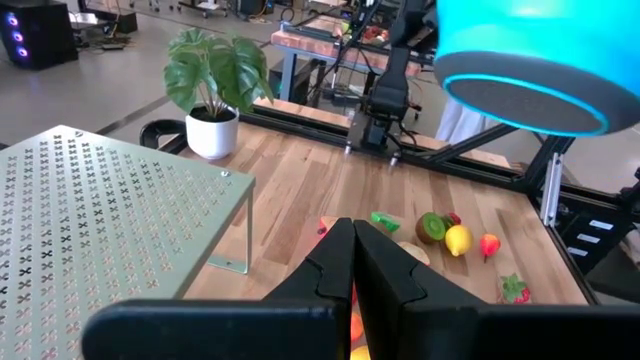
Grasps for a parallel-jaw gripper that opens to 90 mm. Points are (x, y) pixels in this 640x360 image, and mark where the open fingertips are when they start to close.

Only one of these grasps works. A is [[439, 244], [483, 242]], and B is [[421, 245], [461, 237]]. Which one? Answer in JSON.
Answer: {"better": "B", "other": "blocked"}

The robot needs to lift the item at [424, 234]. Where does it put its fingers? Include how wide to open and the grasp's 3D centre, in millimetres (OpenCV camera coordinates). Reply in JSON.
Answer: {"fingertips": [[409, 219], [439, 256]], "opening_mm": 87, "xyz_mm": [168, 89, 536]}

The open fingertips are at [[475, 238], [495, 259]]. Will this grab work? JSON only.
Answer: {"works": true}

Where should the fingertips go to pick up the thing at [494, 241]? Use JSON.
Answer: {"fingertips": [[472, 240], [501, 257]]}

